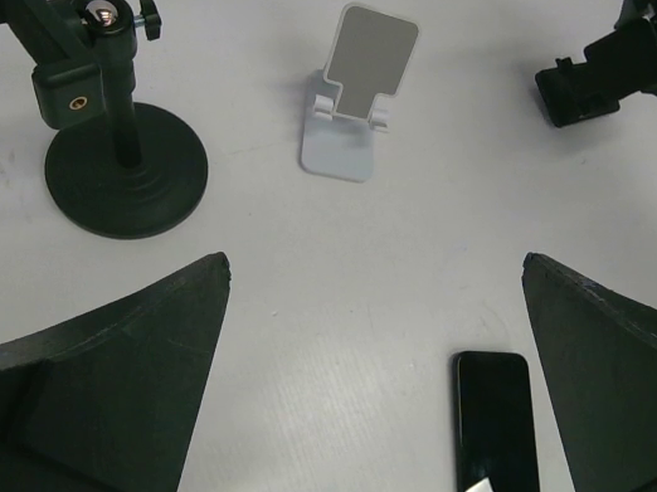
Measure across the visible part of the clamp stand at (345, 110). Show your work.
True size ≈ 14.3 cm
Edges: (325, 175), (378, 13)
Apparent size = √((378 − 325)² + (175 − 13)²) = 170 px
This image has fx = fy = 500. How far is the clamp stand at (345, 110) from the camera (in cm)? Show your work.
Distance = focal length × true size / apparent size = 500 × 14.3 / 170 = 42.1 cm
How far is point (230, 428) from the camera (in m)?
0.339
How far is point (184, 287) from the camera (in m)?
0.116
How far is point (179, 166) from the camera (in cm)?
38.1
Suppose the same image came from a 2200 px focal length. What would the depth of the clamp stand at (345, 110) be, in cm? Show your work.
Distance = focal length × true size / apparent size = 2200 × 14.3 / 170 = 185.1 cm
